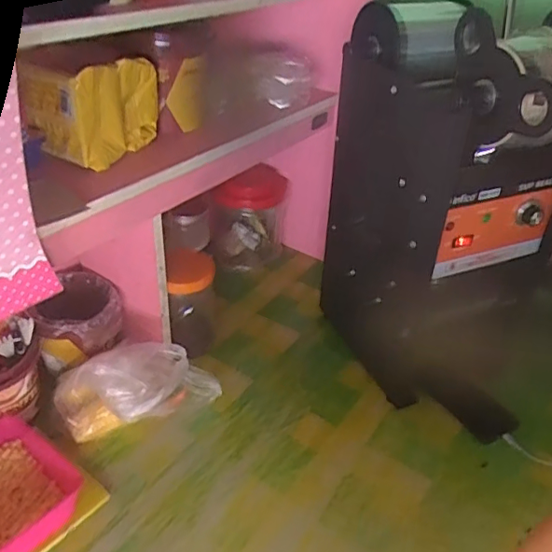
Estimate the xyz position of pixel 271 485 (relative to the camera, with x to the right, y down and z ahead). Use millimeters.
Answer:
(-5, 267, 681)

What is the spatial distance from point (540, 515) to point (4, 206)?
686 mm

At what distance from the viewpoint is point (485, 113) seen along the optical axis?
26.65 inches

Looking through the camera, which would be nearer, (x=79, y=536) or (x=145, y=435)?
(x=79, y=536)

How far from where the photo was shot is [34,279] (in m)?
0.52

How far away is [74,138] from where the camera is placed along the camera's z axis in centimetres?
61.4

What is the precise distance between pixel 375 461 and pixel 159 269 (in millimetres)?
392

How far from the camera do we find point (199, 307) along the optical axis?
2.795 ft

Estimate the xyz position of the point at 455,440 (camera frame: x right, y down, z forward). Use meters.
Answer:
(0.250, 0.229, 0.742)

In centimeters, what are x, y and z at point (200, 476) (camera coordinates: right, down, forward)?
(-9.6, 25.6, 67.8)

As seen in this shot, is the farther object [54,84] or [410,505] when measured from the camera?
[410,505]

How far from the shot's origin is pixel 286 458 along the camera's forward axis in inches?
28.25

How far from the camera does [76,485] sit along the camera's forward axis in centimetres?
64.2

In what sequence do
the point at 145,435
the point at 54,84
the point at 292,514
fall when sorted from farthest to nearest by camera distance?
the point at 145,435 > the point at 292,514 > the point at 54,84

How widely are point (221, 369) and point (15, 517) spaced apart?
0.32 metres

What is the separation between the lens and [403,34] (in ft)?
2.23

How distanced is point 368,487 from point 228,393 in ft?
0.76

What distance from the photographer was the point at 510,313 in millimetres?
861

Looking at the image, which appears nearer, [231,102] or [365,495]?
[365,495]

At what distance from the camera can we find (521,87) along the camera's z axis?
0.59 m

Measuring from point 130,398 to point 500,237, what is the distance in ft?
1.70

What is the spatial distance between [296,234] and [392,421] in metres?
0.48

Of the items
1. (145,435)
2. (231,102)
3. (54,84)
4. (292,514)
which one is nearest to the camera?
(54,84)
